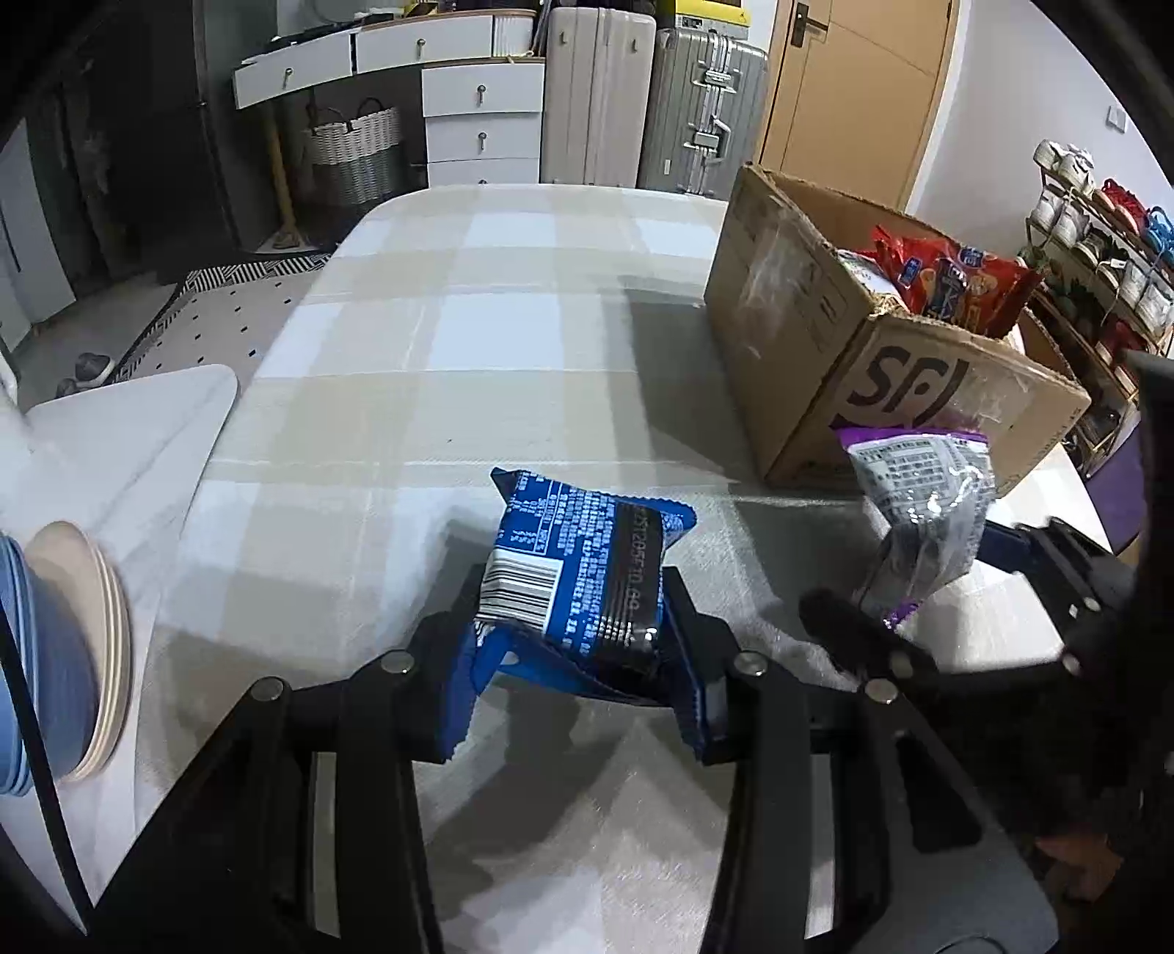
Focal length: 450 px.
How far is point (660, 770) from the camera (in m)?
0.12
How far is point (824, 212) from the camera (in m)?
0.25
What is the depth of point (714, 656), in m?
0.08
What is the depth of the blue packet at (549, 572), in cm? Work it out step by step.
True size ≈ 4.2 cm
Endpoints: (488, 560), (662, 596)
Size in pixels = √((662 - 488)² + (596 - 560)²) = 178 px
Distance from the camera = focal length · true size / size in pixels = 450 · 4.2 / 178 = 10.6 cm
